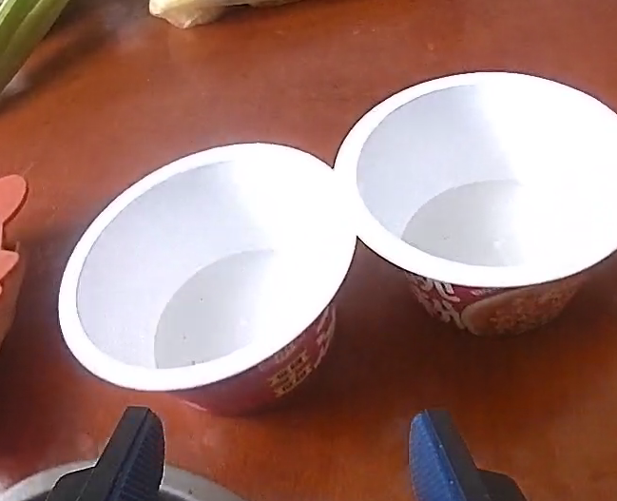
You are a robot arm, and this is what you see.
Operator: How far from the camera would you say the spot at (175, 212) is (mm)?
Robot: I'd estimate 238 millimetres.
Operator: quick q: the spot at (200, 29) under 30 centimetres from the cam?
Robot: No.
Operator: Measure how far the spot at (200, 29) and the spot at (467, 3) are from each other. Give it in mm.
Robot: Close to 212 millimetres.
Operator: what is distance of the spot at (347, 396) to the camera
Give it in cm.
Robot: Maybe 20.6 centimetres.
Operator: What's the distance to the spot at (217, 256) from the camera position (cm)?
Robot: Around 25.4 centimetres.
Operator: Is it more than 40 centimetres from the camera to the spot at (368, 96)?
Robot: No.
